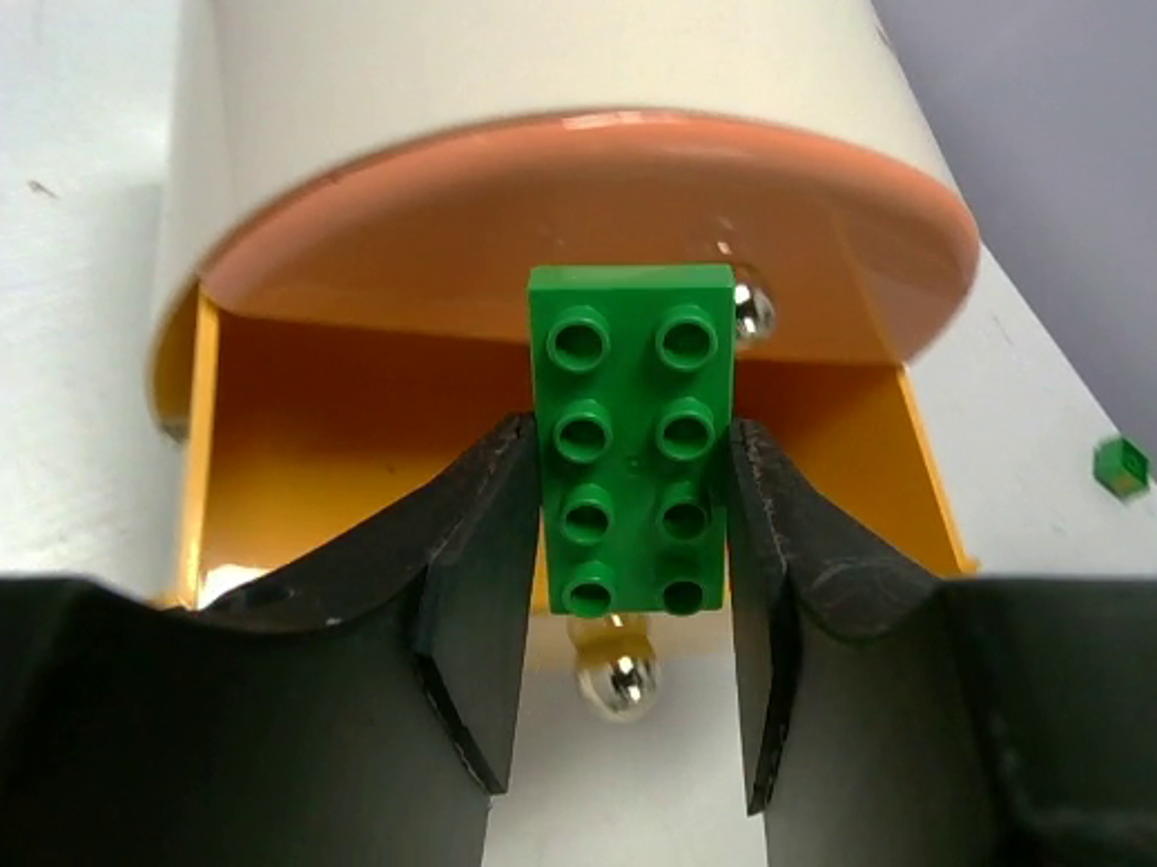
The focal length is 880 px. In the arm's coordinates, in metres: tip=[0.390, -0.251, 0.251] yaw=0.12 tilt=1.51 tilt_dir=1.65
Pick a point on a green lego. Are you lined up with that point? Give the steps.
Green lego: pixel (629, 337)
Going straight down, the gripper lands at: (634, 438)
Gap right in the image ≈ -0.011 m
Gap up in the image ≈ 0.005 m
Image right, in the arm's axes = (cos(yaw), sin(yaw)) = (cos(0.12), sin(0.12)) = (0.993, 0.120)
Image up, in the arm's axes = (-sin(yaw), cos(yaw)) = (-0.120, 0.993)
Move = gap right × image right + gap up × image up = -0.011 × (0.993, 0.120) + 0.005 × (-0.120, 0.993) = (-0.012, 0.004) m
Target = tip + move = (0.390, -0.251) + (-0.012, 0.004) = (0.378, -0.247) m
Length of the move = √((-0.012)² + 0.004²) = 0.013 m
Lined up (within 0.02 m)? 0.013 < 0.02, so yes
